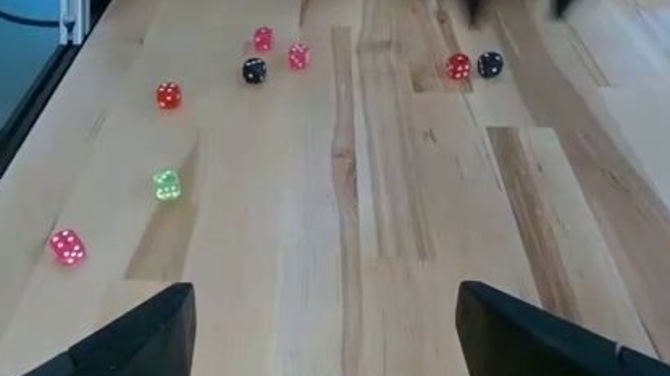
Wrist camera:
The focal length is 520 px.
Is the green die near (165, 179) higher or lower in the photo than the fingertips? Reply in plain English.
In the photo, the green die near (165, 179) appears higher than the fingertips.
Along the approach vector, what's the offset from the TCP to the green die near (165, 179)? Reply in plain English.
The approach-axis offset between the TCP and the green die near (165, 179) is 202 millimetres.
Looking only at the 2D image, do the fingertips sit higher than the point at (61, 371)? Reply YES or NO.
YES.
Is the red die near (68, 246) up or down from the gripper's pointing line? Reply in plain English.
In the tool frame, the vertical direction toward the red die near (68, 246) is down.
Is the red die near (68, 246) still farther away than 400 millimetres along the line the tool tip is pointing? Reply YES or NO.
NO
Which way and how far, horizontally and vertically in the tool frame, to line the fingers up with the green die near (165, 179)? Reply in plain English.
To line the gripper up with the green die near (165, 179) in its own frame, it should move 82 millimetres left and 37 millimetres down.
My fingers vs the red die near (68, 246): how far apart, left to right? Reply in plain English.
To be in line with the red die near (68, 246), the fingertips should slide 126 millimetres left.
